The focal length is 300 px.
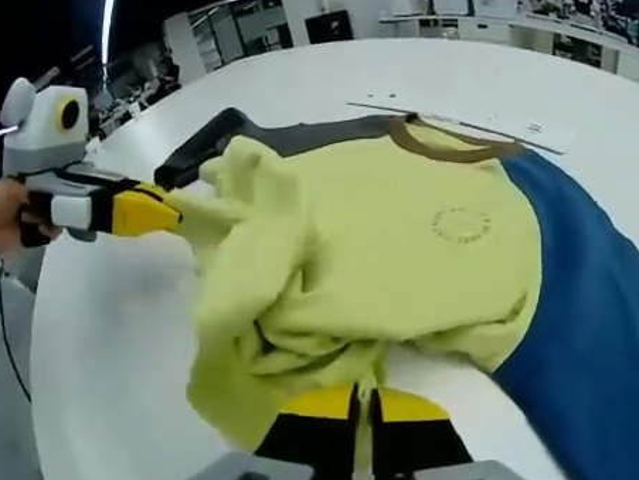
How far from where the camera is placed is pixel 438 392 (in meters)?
0.115

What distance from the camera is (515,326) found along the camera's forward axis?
115mm

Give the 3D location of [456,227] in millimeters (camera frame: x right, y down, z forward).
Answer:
(81, -8, 165)

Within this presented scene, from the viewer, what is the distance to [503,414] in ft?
0.318

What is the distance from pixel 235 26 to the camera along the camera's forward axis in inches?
177.30

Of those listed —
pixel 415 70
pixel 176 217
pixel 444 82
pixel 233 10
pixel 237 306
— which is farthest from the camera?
pixel 233 10

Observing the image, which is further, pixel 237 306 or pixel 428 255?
pixel 428 255

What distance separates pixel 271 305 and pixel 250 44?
20.030 feet

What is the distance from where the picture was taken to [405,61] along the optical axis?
1.697 feet

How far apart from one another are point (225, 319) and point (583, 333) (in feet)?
0.552

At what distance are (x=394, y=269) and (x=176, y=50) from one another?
639.9 centimetres

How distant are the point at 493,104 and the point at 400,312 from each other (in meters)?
0.320

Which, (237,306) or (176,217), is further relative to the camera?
(176,217)

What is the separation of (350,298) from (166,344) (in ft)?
0.447

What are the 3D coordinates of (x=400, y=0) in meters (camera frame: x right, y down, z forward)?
(0.560, -1.926, 1.756)

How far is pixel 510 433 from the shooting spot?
89 millimetres

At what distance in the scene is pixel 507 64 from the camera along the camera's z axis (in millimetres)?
416

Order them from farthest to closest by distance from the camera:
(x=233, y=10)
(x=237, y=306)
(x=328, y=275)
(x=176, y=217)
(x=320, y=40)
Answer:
1. (x=233, y=10)
2. (x=320, y=40)
3. (x=176, y=217)
4. (x=328, y=275)
5. (x=237, y=306)

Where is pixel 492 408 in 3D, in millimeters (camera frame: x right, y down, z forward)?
(75, 76, 101)

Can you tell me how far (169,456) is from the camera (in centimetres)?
12.2

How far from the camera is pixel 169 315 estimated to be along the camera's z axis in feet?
0.644

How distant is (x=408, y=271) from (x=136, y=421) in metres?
0.196

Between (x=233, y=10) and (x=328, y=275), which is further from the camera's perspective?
(x=233, y=10)
